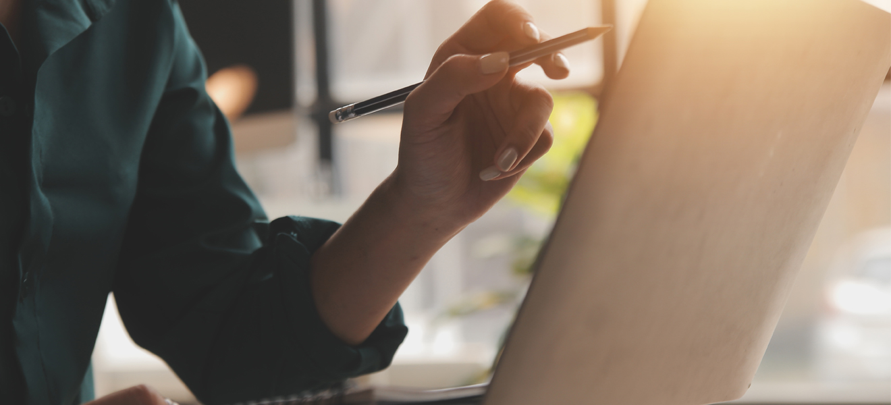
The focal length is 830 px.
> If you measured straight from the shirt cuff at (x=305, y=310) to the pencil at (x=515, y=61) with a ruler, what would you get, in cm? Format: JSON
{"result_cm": 25.0}
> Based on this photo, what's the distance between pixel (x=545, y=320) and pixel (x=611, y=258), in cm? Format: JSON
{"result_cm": 4.0}
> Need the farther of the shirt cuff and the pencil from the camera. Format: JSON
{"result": "shirt cuff"}
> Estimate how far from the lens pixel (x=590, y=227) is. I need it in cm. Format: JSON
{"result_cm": 36.0}
